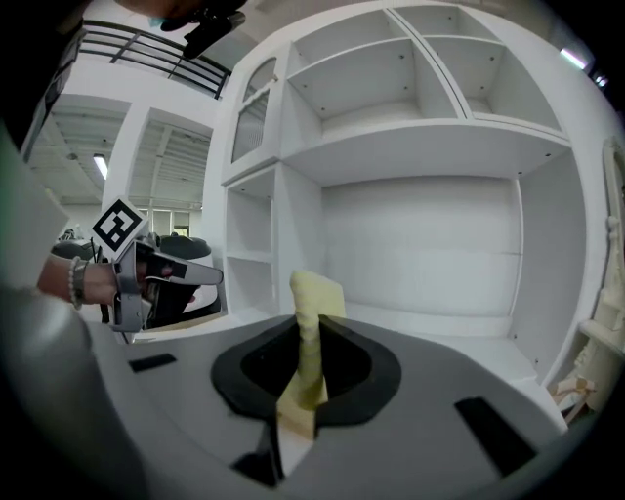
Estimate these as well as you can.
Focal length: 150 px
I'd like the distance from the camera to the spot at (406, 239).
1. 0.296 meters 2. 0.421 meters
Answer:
2.
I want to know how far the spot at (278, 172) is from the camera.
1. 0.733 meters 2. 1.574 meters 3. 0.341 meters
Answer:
3.
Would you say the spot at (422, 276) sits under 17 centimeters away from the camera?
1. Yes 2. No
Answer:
2.
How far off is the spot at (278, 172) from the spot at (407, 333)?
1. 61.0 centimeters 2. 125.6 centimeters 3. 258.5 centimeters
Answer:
1.
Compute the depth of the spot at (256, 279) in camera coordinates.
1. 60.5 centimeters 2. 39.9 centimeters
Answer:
1.
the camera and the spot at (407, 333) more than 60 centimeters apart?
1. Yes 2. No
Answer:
2.
